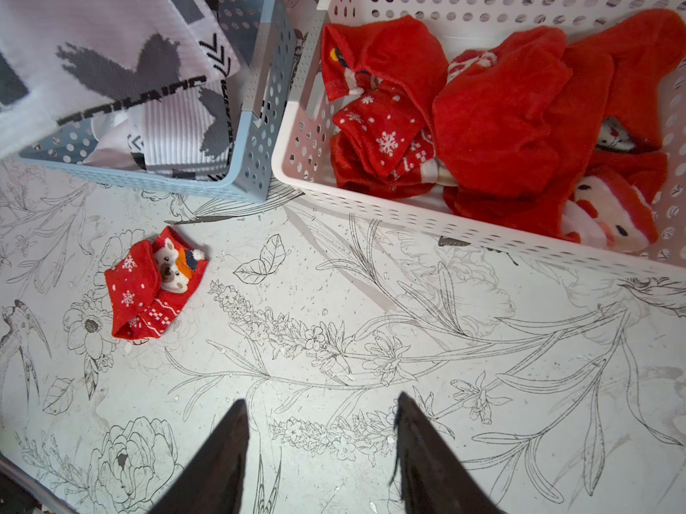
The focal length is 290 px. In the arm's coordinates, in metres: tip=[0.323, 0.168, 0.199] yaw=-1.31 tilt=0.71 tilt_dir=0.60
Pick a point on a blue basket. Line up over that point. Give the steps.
Blue basket: at (262, 109)
Spot straight below the gripper: (377, 351)
Error right in the picture ≈ -0.093 m
Error up in the picture ≈ 0.204 m
Picture right, in the arm's axes = (cos(yaw), sin(yaw)) = (cos(-1.31), sin(-1.31)) = (0.258, -0.966)
Picture up, in the arm's axes = (-sin(yaw), cos(yaw)) = (0.966, 0.258)
Move = error right * picture right + error up * picture up = -0.093 * (0.258, -0.966) + 0.204 * (0.966, 0.258) = (0.173, 0.142) m
Goal = tip + move = (0.323, 0.168) + (0.173, 0.142) = (0.496, 0.310) m
Length of the move = sqrt(0.173^2 + 0.142^2) = 0.224 m
Already lined up (within 0.02 m)? 0.224 >= 0.02, so no
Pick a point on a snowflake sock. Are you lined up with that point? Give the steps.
Snowflake sock: at (153, 281)
Spot straight below the gripper: (377, 351)
Error right in the picture ≈ -0.239 m
Error up in the picture ≈ 0.063 m
Picture right, in the arm's axes = (cos(yaw), sin(yaw)) = (cos(-1.31), sin(-1.31)) = (0.258, -0.966)
Picture up, in the arm's axes = (-sin(yaw), cos(yaw)) = (0.966, 0.258)
Move = error right * picture right + error up * picture up = -0.239 * (0.258, -0.966) + 0.063 * (0.966, 0.258) = (-0.001, 0.247) m
Goal = tip + move = (0.323, 0.168) + (-0.001, 0.247) = (0.322, 0.415) m
Length of the move = sqrt((-0.001)^2 + 0.247^2) = 0.247 m
Lined up (within 0.02 m)? 0.247 >= 0.02, so no
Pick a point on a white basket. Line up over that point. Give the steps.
White basket: at (467, 24)
Spot straight below the gripper: (377, 351)
Error right in the picture ≈ 0.096 m
Error up in the picture ≈ 0.286 m
Picture right, in the arm's axes = (cos(yaw), sin(yaw)) = (cos(-1.31), sin(-1.31)) = (0.258, -0.966)
Picture up, in the arm's axes = (-sin(yaw), cos(yaw)) = (0.966, 0.258)
Move = error right * picture right + error up * picture up = 0.096 * (0.258, -0.966) + 0.286 * (0.966, 0.258) = (0.301, -0.019) m
Goal = tip + move = (0.323, 0.168) + (0.301, -0.019) = (0.624, 0.149) m
Length of the move = sqrt(0.301^2 + (-0.019)^2) = 0.302 m
Already lined up (within 0.02 m)? 0.302 >= 0.02, so no
